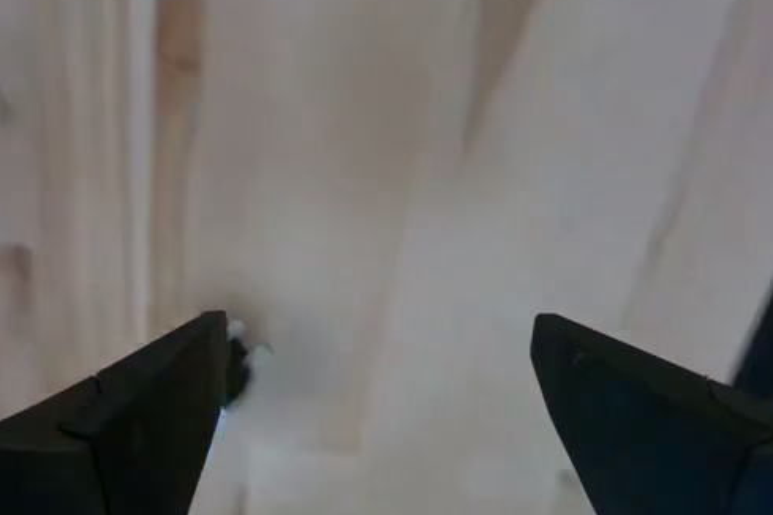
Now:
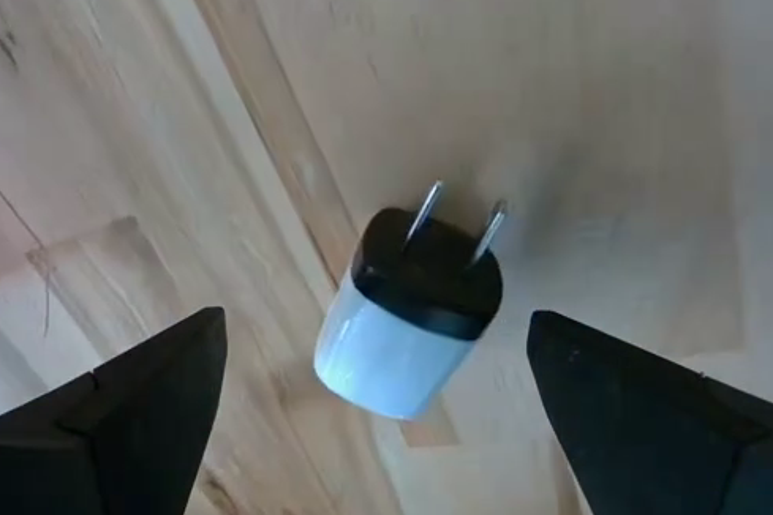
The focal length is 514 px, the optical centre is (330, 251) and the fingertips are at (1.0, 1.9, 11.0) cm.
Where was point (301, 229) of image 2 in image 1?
[146, 305]
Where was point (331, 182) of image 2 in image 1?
[181, 283]
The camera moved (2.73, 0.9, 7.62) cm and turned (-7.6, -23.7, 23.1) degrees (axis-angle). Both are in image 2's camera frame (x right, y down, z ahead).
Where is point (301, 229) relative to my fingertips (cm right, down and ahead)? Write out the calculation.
Match in image 1: (146, 305)
Lens distortion: small
Without the rotation = (146, 305) rotated by (7.6, 23.7, -23.1) degrees = (382, 259)
Disparity in x = 382 - 301 = 81 px
Pixels from centre = 382 - 330 = 52 px
Depth = (focal length × move right - pixels from centre × move ahead) / disparity = (514 × 2.73 - 52 × 7.62) / 81 = (1403.22 - 396.24) / 81 = 1006.98 / 81 = 12.4 cm
Right of the camera = (x - centre x) × depth / focal length = (301 - 330) × 12.4 / 514 = -0.7 cm
Down from the camera = (y - centre y) × depth / focal length = (229 - 251) × 12.4 / 514 = -0.5 cm
Offset = (right, down, depth) - fingertips = (-0.7, -0.5, 12.4) - (1.0, 1.9, 11.0) = (-1.7, -2.4, 1.4) cm
If I closed now, would that point be between the fingertips? no
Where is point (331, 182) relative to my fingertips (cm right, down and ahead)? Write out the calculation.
Match in image 1: (181, 283)
Lens distortion: small
Without the rotation = (181, 283) rotated by (7.6, 23.7, -23.1) degrees = (403, 228)
Disparity in x = 403 - 331 = 72 px
Pixels from centre = 403 - 330 = 73 px
Depth = (focal length × move right - pixels from centre × move ahead) / disparity = (514 × 2.73 - 73 × 7.62) / 72 = (1403.22 - 556.26) / 72 = 846.96 / 72 = 11.8 cm
Right of the camera = (x - centre x) × depth / focal length = (331 - 330) × 11.8 / 514 = 0.0 cm
Down from the camera = (y - centre y) × depth / focal length = (182 - 251) × 11.8 / 514 = -1.6 cm
Offset = (right, down, depth) - fingertips = (0.0, -1.6, 11.8) - (1.0, 1.9, 11.0) = (-1.0, -3.5, 0.8) cm
If I closed now, would that point be between the fingertips? no
